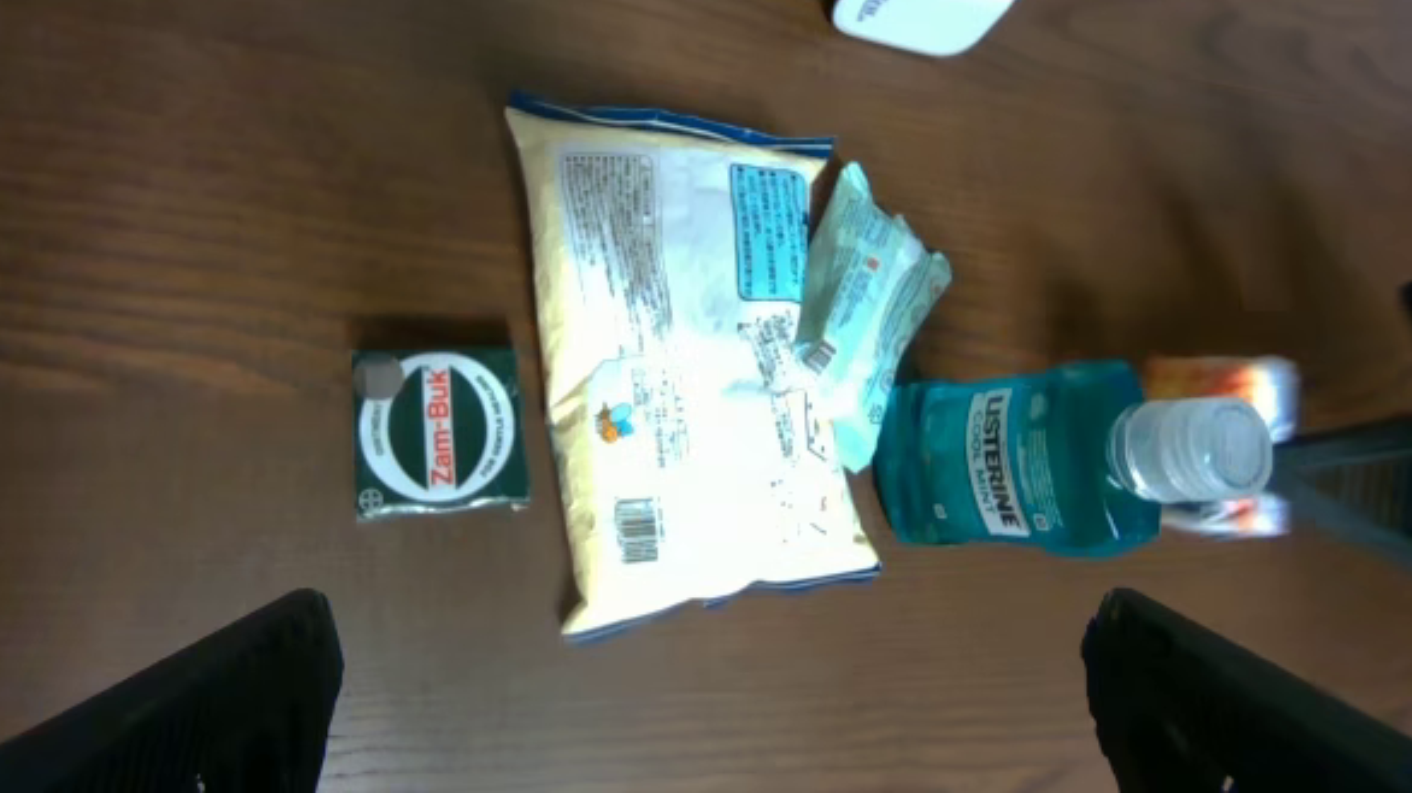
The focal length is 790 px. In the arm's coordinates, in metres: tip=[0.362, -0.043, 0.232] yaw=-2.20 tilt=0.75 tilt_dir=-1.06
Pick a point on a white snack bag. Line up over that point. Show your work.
White snack bag: pixel (695, 454)
Where the gripper would land: (486, 557)
Offset right in the image ≈ 0.072 m
Offset up in the image ≈ 0.042 m
Image right, in the arm's axes = (cos(yaw), sin(yaw)) = (cos(-2.20), sin(-2.20)) = (-0.589, -0.808)
Image up, in the arm's axes = (-sin(yaw), cos(yaw)) = (0.808, -0.589)
Move = offset right * image right + offset up * image up = 0.072 * (-0.589, -0.808) + 0.042 * (0.808, -0.589) = (-0.008, -0.083) m
New position = tip + move = (0.362, -0.043) + (-0.008, -0.083) = (0.354, -0.126) m
Distance to move = sqrt((-0.008)^2 + (-0.083)^2) = 0.083 m
Already lined up (within 0.02 m)? 0.083 >= 0.02, so no
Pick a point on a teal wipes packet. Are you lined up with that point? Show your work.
Teal wipes packet: pixel (878, 278)
Where the gripper would land: (486, 557)
Offset right in the image ≈ 0.164 m
Offset up in the image ≈ 0.125 m
Image right, in the arm's axes = (cos(yaw), sin(yaw)) = (cos(-2.20), sin(-2.20)) = (-0.589, -0.808)
Image up, in the arm's axes = (-sin(yaw), cos(yaw)) = (0.808, -0.589)
Move = offset right * image right + offset up * image up = 0.164 * (-0.589, -0.808) + 0.125 * (0.808, -0.589) = (0.004, -0.206) m
New position = tip + move = (0.362, -0.043) + (0.004, -0.206) = (0.366, -0.249) m
Distance to move = sqrt(0.004^2 + (-0.206)^2) = 0.206 m
Lined up (within 0.02 m)? 0.206 >= 0.02, so no
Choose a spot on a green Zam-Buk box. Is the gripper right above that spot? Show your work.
Green Zam-Buk box: pixel (439, 396)
Where the gripper would land: (486, 557)
Offset right in the image ≈ -0.023 m
Offset up in the image ≈ 0.060 m
Image right, in the arm's axes = (cos(yaw), sin(yaw)) = (cos(-2.20), sin(-2.20)) = (-0.589, -0.808)
Image up, in the arm's axes = (-sin(yaw), cos(yaw)) = (0.808, -0.589)
Move = offset right * image right + offset up * image up = -0.023 * (-0.589, -0.808) + 0.060 * (0.808, -0.589) = (0.062, -0.017) m
New position = tip + move = (0.362, -0.043) + (0.062, -0.017) = (0.424, -0.060) m
Distance to move = sqrt(0.062^2 + (-0.017)^2) = 0.064 m
Lined up (within 0.02 m)? 0.064 >= 0.02, so no
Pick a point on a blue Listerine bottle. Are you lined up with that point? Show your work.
Blue Listerine bottle: pixel (1039, 459)
Where the gripper would land: (486, 557)
Offset right in the image ≈ 0.185 m
Offset up in the image ≈ 0.038 m
Image right, in the arm's axes = (cos(yaw), sin(yaw)) = (cos(-2.20), sin(-2.20)) = (-0.589, -0.808)
Image up, in the arm's axes = (-sin(yaw), cos(yaw)) = (0.808, -0.589)
Move = offset right * image right + offset up * image up = 0.185 * (-0.589, -0.808) + 0.038 * (0.808, -0.589) = (-0.078, -0.172) m
New position = tip + move = (0.362, -0.043) + (-0.078, -0.172) = (0.284, -0.215) m
Distance to move = sqrt((-0.078)^2 + (-0.172)^2) = 0.189 m
Lined up (within 0.02 m)? 0.189 >= 0.02, so no
